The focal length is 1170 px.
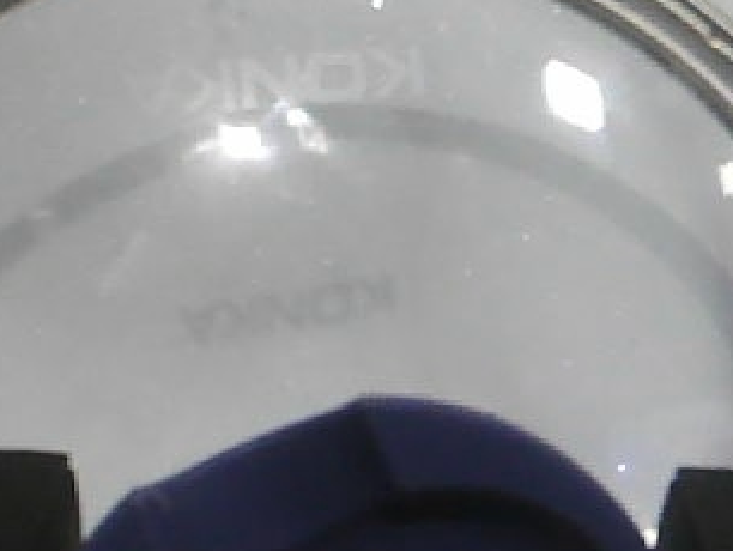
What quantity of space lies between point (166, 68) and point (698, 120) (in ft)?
0.283

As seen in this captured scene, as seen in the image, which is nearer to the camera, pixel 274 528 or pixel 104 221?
pixel 274 528

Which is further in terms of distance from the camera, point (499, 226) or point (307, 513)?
point (499, 226)

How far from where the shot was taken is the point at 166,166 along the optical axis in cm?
19.2

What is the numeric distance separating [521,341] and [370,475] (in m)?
0.106

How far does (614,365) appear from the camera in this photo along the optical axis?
194mm

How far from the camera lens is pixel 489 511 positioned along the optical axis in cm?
9.0

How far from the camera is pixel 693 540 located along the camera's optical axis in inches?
3.95

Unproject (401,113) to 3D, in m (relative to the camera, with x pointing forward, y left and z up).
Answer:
(0.191, -0.006, 0.026)

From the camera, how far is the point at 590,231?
0.192 meters

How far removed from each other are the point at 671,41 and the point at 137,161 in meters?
0.086

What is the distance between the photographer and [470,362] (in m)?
0.194

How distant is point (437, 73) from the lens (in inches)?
7.50

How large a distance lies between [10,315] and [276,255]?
45 mm

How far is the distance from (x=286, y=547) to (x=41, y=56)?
0.124 metres

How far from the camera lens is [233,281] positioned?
0.635ft

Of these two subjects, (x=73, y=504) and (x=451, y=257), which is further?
(x=451, y=257)

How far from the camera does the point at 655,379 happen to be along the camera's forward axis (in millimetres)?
194

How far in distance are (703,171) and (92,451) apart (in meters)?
0.110

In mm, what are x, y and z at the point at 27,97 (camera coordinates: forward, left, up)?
(190, 55, 29)

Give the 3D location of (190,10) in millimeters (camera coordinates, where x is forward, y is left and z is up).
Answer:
(185, 28, 42)
